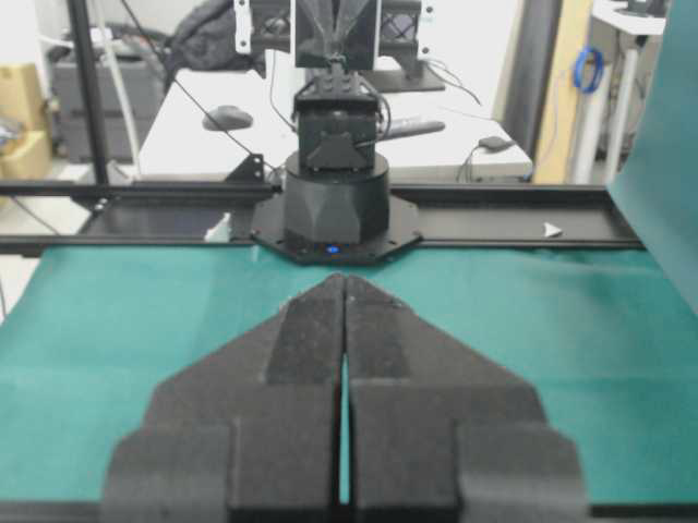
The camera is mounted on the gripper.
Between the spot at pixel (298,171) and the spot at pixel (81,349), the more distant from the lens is the spot at pixel (298,171).
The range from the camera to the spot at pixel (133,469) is 7.9 cm.
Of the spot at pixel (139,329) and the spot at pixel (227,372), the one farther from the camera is the spot at pixel (139,329).
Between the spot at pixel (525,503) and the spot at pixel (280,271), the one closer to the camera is the spot at pixel (525,503).
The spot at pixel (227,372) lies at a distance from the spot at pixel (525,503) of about 4.3 cm.
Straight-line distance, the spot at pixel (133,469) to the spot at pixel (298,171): 71.0 cm.
